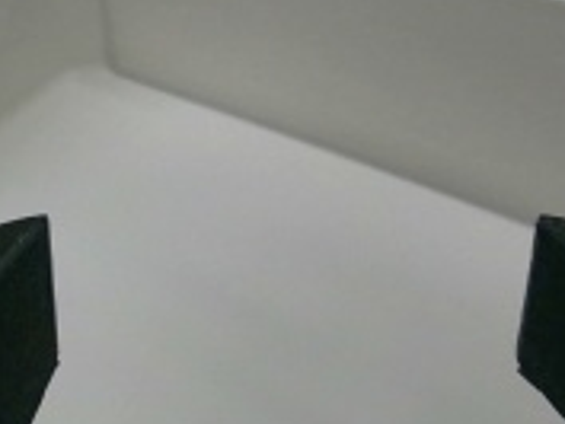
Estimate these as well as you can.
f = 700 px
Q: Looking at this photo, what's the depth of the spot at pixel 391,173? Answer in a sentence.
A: Its depth is about 10.7 inches.
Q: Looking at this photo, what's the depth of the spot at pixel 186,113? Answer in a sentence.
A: Its depth is about 11.7 inches.
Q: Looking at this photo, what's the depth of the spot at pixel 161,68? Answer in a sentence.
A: Its depth is about 12.0 inches.
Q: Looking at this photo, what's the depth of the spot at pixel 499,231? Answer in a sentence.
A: Its depth is about 9.9 inches.
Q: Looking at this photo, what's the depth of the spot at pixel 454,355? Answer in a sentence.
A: Its depth is about 8.5 inches.
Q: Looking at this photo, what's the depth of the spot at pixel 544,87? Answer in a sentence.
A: Its depth is about 9.0 inches.
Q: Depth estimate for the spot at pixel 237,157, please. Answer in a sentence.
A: The spot at pixel 237,157 sits about 11.0 inches away.
